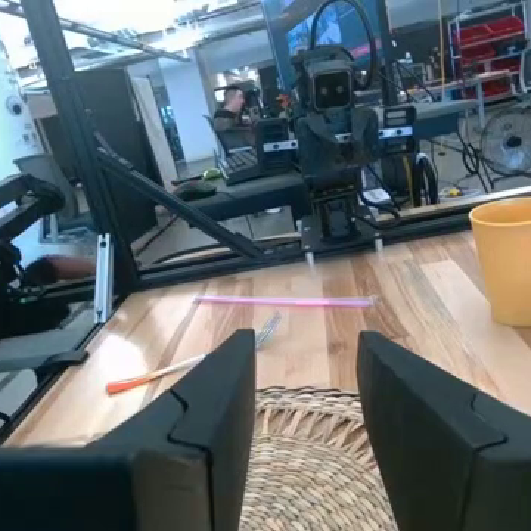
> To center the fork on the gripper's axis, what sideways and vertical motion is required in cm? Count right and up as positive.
(-15.3, -23.1)
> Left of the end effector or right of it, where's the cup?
right
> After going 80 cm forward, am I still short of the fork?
No
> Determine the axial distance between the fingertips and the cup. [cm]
28.6
